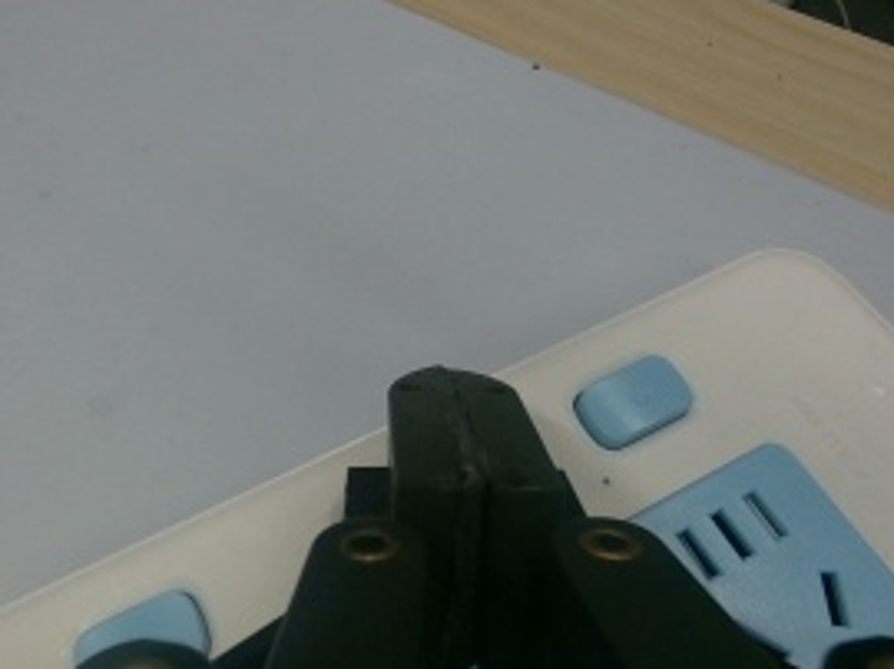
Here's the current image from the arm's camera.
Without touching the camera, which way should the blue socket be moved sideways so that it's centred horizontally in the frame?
left
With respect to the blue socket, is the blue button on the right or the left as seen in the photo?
left
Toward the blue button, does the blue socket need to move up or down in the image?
up
